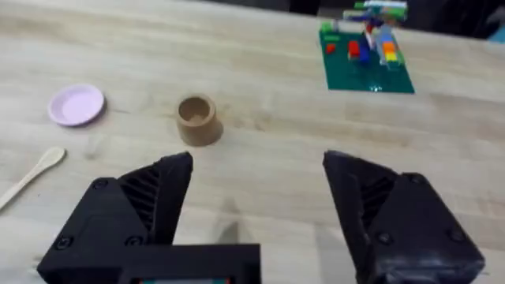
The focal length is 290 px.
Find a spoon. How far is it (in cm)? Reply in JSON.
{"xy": [32, 177], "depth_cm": 39.1}
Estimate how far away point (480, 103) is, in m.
0.53
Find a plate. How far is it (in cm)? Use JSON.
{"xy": [76, 106], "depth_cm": 45.1}
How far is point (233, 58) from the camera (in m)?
0.54
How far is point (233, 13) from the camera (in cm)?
61.1
